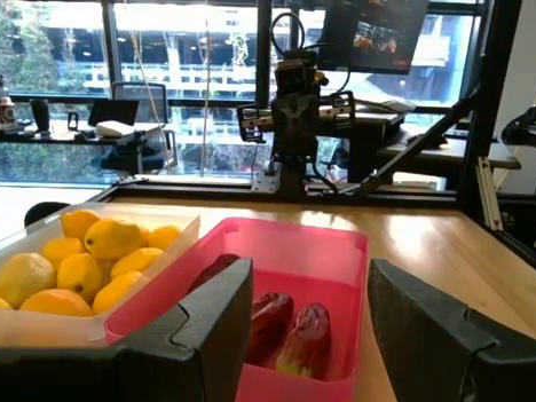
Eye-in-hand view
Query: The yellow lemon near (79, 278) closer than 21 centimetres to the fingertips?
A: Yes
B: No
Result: B
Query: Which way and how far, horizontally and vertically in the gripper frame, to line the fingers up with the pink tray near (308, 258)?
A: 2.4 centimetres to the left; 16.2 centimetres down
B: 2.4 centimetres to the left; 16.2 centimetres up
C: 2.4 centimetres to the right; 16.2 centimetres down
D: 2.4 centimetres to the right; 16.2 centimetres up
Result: C
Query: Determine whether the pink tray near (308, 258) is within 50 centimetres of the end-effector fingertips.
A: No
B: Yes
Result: B
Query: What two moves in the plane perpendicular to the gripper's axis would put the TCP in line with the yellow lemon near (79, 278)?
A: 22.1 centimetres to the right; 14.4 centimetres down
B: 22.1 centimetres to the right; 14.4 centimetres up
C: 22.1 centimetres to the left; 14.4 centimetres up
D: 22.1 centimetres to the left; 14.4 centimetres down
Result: D
